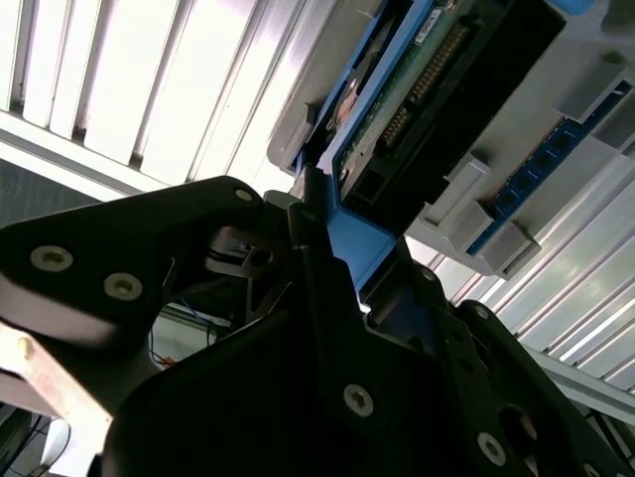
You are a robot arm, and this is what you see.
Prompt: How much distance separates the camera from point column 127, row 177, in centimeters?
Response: The camera is 28 cm from point column 127, row 177.

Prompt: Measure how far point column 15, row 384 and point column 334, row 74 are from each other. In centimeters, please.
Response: It's about 22 cm.

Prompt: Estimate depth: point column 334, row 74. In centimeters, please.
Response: That's 24 cm.

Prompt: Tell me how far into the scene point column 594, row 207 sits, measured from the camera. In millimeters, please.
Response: That's 291 mm.

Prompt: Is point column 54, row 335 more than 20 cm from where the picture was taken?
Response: No.

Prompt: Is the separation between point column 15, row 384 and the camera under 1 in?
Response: No.

